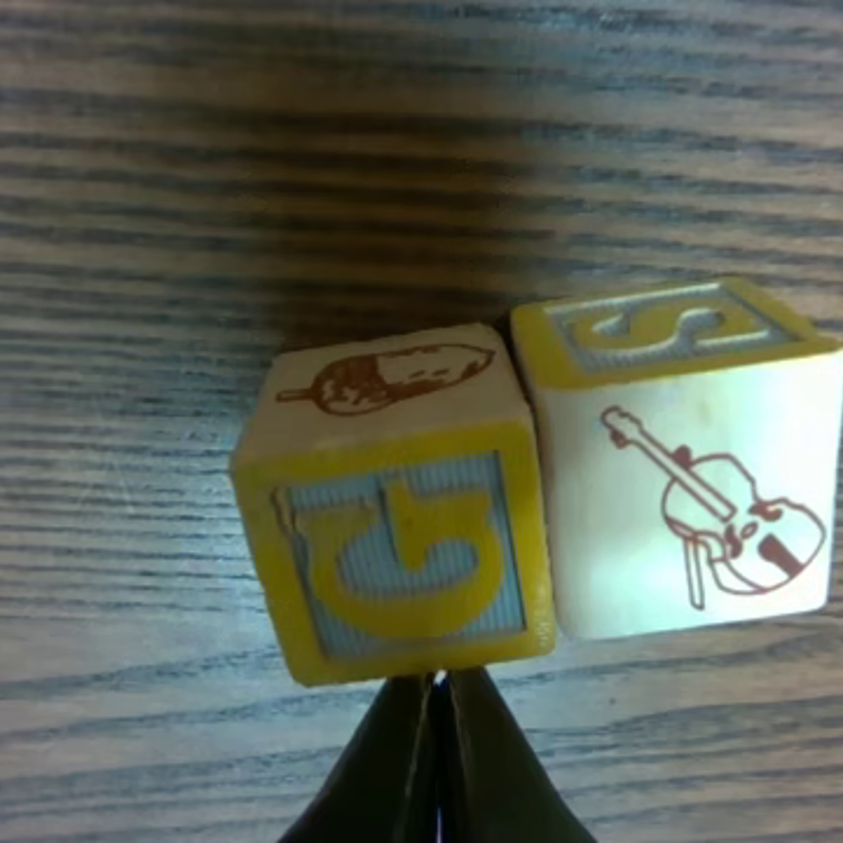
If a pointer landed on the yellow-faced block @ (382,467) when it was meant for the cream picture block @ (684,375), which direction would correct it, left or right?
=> right
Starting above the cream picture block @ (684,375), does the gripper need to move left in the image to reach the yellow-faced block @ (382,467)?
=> yes
